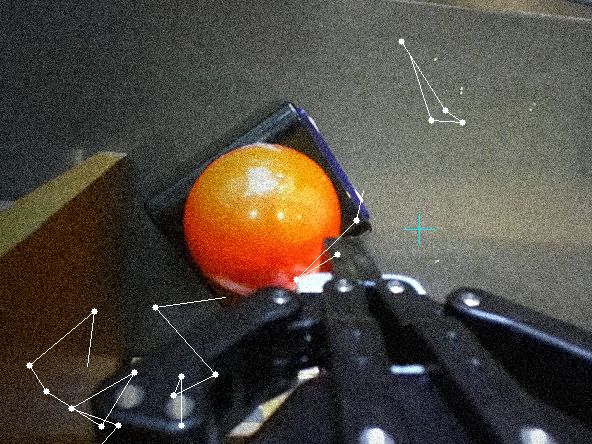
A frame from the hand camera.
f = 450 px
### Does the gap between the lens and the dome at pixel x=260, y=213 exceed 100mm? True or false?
true

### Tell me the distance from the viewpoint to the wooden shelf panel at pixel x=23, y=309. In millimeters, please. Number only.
139

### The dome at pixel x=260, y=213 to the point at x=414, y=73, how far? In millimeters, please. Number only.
201

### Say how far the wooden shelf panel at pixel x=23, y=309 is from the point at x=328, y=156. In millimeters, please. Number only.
181

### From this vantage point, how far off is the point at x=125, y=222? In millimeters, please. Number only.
326

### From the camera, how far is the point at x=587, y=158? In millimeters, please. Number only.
380

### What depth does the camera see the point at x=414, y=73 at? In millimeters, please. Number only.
338

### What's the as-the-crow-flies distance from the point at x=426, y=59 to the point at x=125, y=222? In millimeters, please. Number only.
250

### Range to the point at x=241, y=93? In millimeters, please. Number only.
321

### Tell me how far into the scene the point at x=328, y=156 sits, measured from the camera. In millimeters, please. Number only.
270

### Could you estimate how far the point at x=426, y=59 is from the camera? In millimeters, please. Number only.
337

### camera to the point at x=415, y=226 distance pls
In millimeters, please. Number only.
372

